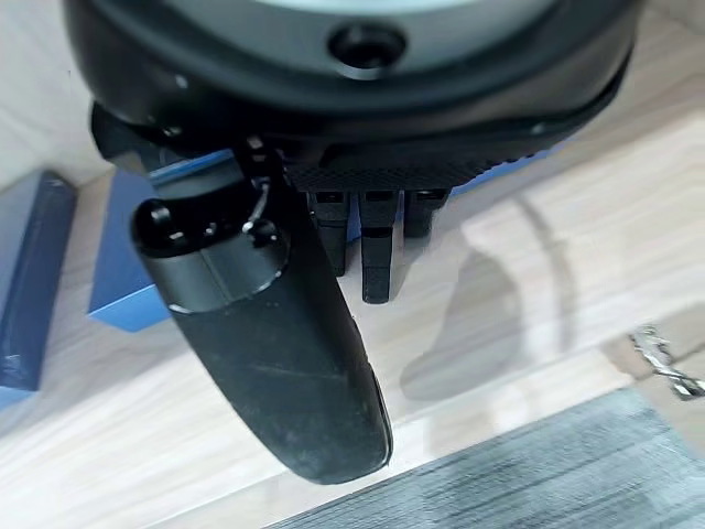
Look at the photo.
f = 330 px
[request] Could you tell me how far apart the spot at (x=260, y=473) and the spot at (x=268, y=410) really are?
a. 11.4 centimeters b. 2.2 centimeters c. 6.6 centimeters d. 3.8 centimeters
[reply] a.
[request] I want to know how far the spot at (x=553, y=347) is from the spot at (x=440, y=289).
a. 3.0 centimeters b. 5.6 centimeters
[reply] b.
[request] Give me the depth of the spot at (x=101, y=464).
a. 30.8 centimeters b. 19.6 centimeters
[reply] b.
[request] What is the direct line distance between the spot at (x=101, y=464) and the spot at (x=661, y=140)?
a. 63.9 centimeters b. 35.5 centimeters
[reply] b.
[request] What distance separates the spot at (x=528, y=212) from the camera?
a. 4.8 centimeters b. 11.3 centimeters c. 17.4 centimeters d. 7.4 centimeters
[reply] c.
